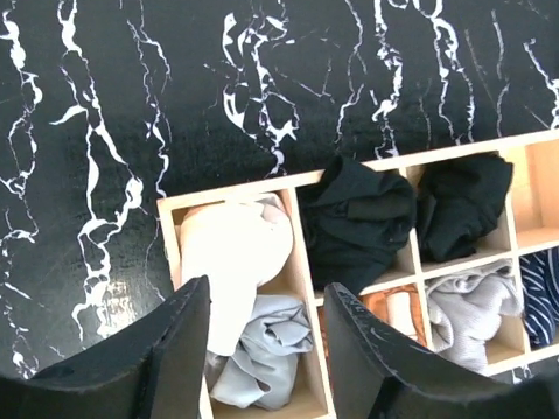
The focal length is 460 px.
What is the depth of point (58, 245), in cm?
29.5
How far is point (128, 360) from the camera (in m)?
0.079
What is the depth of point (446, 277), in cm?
30.6
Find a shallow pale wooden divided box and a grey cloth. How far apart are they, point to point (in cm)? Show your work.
Shallow pale wooden divided box: pixel (554, 204), depth ≈ 34.9 cm
Grey cloth: pixel (258, 376), depth ≈ 28.1 cm
Offset across the image ≈ 25.2 cm
Depth offset = 34.9 - 28.1 = 6.8 cm
Total distance = sqrt(offset across the image^2 + depth offset^2) = sqrt(25.2^2 + 6.8^2) = 26.1 cm
